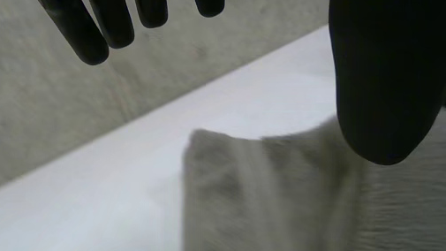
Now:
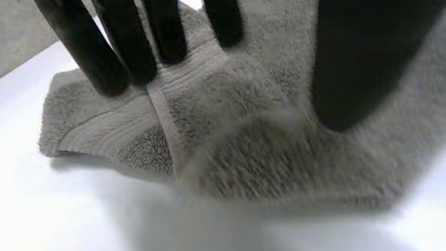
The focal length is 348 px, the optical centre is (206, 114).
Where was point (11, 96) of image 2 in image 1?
[57, 191]
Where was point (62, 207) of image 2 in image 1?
out of view
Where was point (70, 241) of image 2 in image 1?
out of view
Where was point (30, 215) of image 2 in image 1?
out of view
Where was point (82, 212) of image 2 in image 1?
out of view
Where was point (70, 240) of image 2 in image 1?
out of view
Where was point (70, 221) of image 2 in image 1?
out of view
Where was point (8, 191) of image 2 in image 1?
out of view
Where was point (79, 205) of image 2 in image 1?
out of view
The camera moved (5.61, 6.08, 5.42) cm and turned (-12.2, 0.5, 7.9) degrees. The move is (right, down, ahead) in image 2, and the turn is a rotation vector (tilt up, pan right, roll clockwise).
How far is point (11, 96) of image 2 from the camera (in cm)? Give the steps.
In image 1: (57, 191)
Lens distortion: small
With the camera's turn undone = (57, 191) rotated by (12.2, -0.5, -7.9) degrees = (65, 135)
Parallax in x = 65 - 11 = 54 px
Pixels from centre = 65 - 206 = -141 px
Depth = (focal length * move right - pixels from centre * move ahead) / parallax = (348 * 5.61 - (-141) * 5.42) / 54 = (1952.28 - (-764.22)) / 54 = 2716.5 / 54 = 50.3 cm
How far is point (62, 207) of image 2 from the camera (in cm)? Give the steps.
In image 1: out of view, so can't triangulate
Depth: about 26.1 cm
